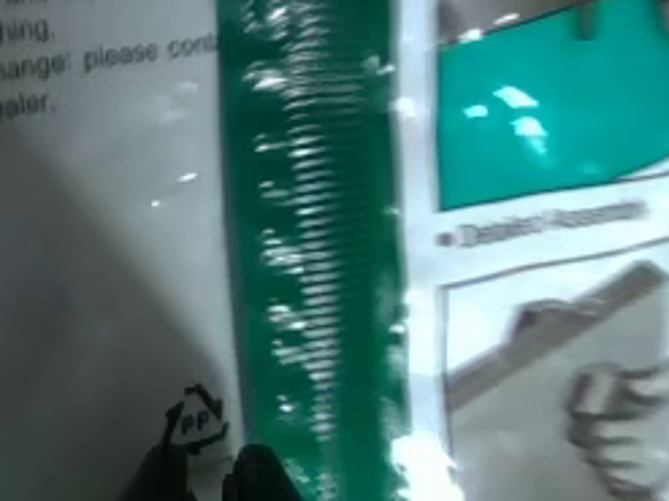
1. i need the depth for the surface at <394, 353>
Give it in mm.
101
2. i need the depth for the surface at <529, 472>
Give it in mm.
115
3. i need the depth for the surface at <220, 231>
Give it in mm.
88
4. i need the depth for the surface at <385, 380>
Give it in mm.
101
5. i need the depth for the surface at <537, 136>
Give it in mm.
102
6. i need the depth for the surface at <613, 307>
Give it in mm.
114
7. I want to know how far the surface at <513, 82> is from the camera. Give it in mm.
98
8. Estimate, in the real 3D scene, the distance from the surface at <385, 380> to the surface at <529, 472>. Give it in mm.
26
